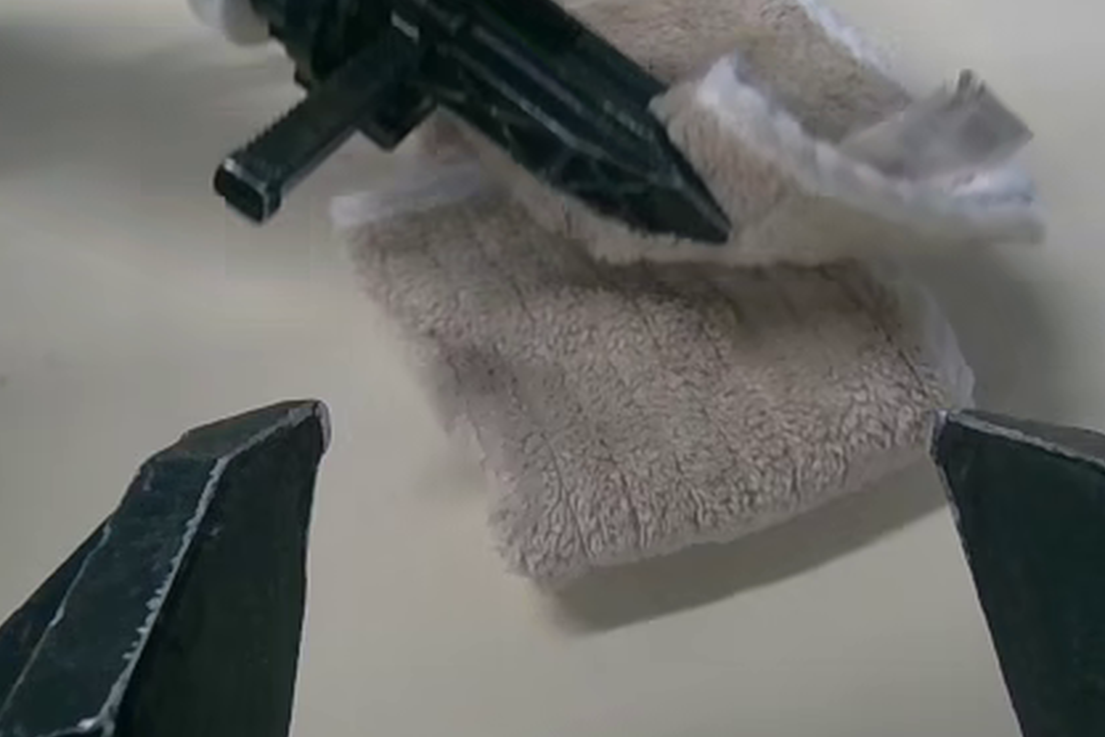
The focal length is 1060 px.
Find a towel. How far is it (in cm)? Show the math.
Location: (655, 396)
Edge pixels: (433, 394), (997, 103)
Size in pixels = √((997 - 433)² + (394 - 103)²) = 635 px
Physical size ≈ 14.9 cm
Depth = focal length · physical size / size in pixels = 1060 · 14.9 / 635 = 24.9 cm
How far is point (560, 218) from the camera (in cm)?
26.3
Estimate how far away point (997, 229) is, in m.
0.24
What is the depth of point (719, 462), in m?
0.24
